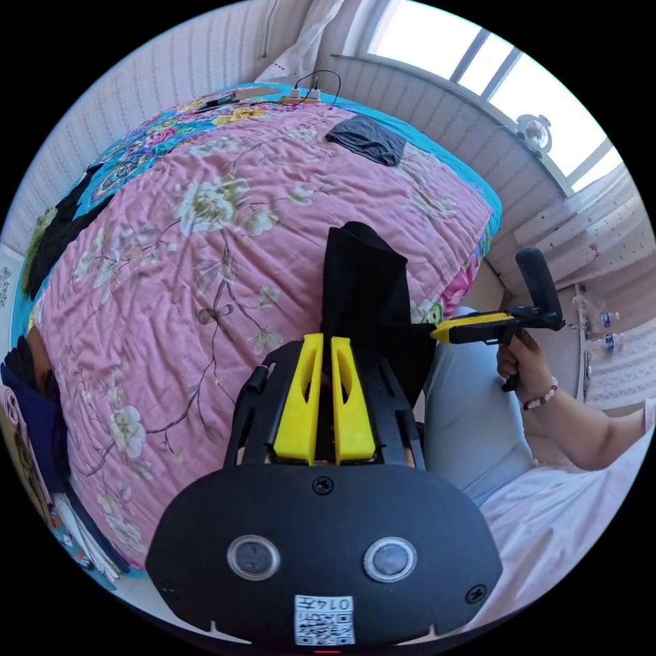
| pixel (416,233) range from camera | 312 millimeters |
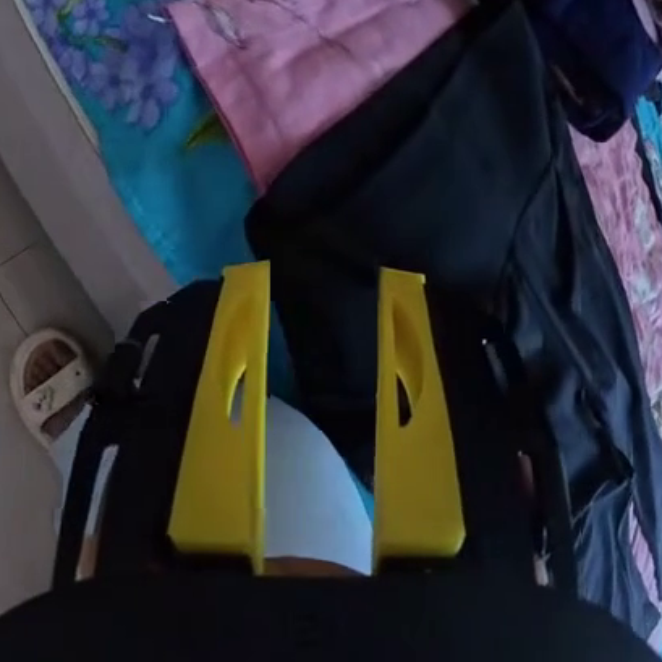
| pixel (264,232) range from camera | 187 millimeters |
